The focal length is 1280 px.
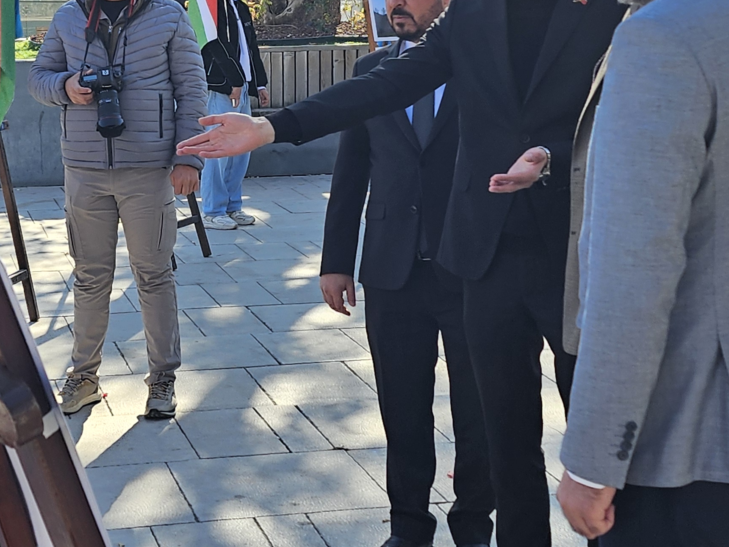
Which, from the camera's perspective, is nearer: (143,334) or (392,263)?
(392,263)

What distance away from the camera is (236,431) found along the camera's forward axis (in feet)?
17.6

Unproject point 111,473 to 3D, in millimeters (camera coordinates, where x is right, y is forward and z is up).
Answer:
(-963, 4899, -755)

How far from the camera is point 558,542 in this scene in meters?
4.45

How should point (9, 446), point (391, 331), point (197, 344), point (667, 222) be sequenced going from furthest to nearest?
point (197, 344)
point (391, 331)
point (667, 222)
point (9, 446)

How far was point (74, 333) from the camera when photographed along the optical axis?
572cm

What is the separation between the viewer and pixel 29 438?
4.66 ft

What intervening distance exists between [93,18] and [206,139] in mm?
2630

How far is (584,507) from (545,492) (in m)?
1.49

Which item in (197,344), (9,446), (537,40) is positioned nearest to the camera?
(9,446)

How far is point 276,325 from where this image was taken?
7.01 meters

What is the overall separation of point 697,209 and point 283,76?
36.0ft

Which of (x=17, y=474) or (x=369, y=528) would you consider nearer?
(x=17, y=474)

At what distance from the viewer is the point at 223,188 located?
9778 mm

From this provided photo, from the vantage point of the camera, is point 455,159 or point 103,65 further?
point 103,65

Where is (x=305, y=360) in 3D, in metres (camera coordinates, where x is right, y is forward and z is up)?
(-0.30, 6.36, -0.42)

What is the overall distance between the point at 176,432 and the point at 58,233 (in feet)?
14.6

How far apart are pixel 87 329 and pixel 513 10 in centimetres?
276

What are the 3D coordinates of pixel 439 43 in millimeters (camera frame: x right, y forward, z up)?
(216, 3709, 668)

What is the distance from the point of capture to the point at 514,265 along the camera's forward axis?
11.8 ft

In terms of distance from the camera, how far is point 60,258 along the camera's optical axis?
28.3 feet

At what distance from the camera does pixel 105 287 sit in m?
5.57

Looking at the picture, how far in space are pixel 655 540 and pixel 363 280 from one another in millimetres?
2069
